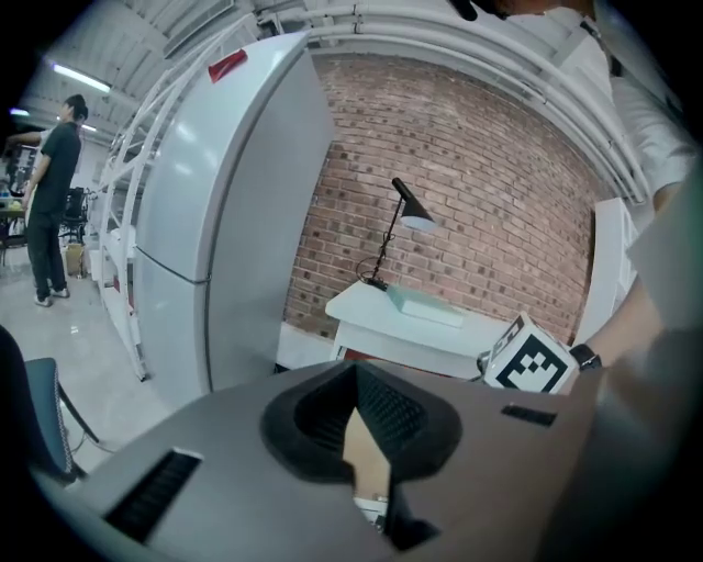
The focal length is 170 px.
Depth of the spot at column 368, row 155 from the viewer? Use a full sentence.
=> By my estimate, the spot at column 368, row 155 is 78.6 centimetres from the camera.
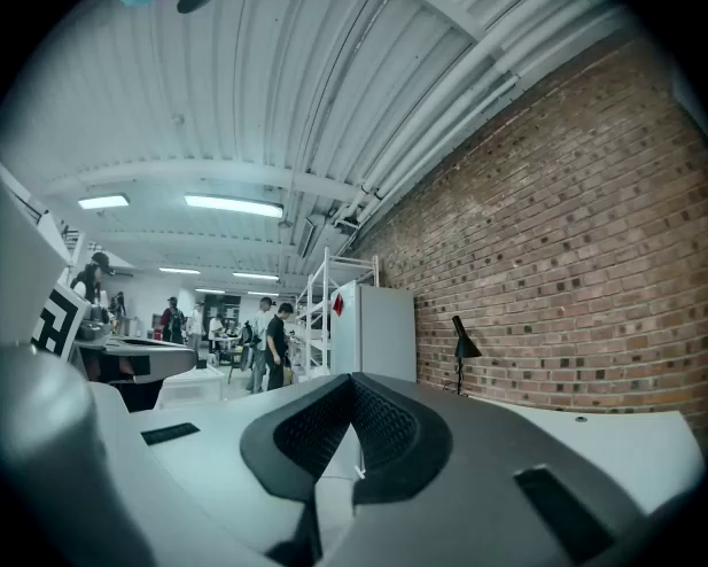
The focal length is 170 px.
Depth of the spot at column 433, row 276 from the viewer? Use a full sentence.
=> By my estimate, the spot at column 433, row 276 is 129.1 centimetres from the camera.
